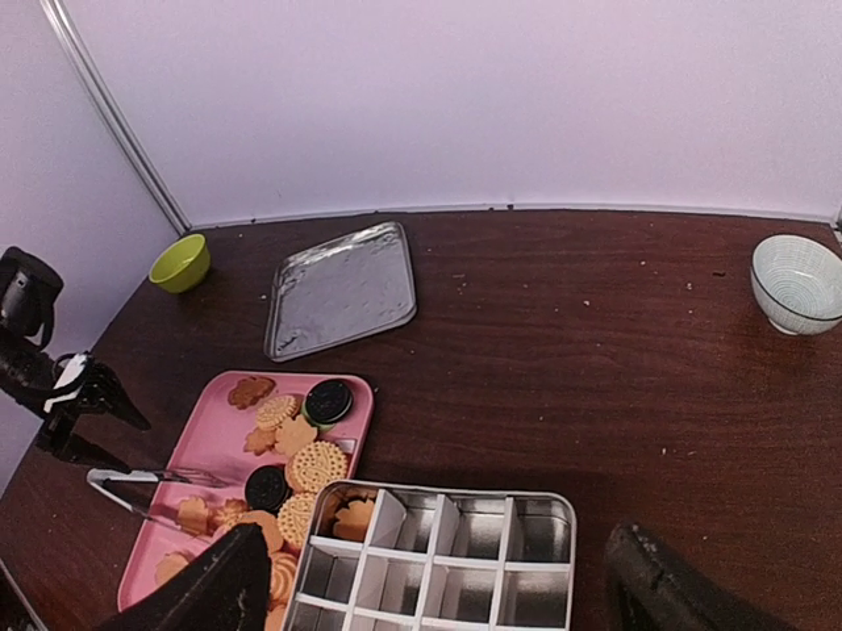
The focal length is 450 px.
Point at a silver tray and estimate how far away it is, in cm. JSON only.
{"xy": [344, 289], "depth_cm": 53.8}
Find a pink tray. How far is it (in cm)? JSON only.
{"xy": [215, 433], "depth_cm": 43.2}
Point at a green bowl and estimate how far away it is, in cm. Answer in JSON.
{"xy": [191, 263], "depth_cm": 61.6}
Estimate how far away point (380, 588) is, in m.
0.26
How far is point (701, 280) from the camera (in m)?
0.40
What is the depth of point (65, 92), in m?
0.56
